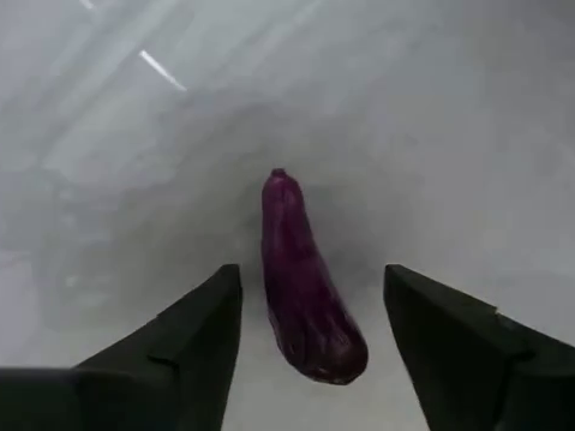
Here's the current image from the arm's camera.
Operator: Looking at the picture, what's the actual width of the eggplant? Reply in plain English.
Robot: Somewhere near 15 mm.
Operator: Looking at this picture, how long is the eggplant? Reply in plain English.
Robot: around 46 mm
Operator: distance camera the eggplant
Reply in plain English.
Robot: Roughly 87 mm from the viewpoint.
